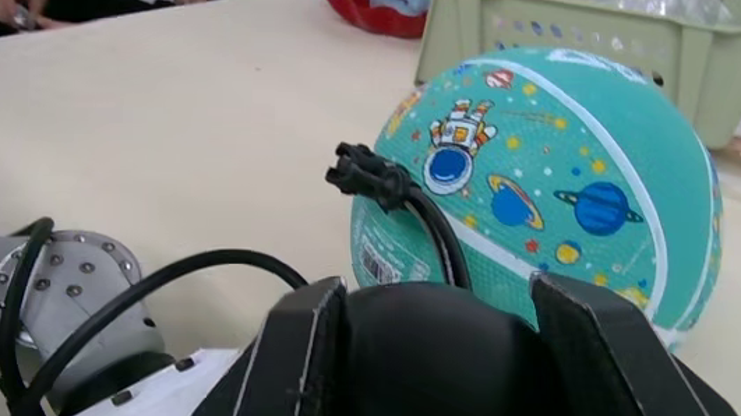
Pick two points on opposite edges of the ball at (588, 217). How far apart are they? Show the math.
True span ≈ 15.0 cm
Edge pixels: (477, 58), (676, 343)
Span in the image = √((676 - 477)² + (343 - 58)²) = 348 px
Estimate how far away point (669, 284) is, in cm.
20.9
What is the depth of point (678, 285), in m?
0.212
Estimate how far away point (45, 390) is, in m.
0.191
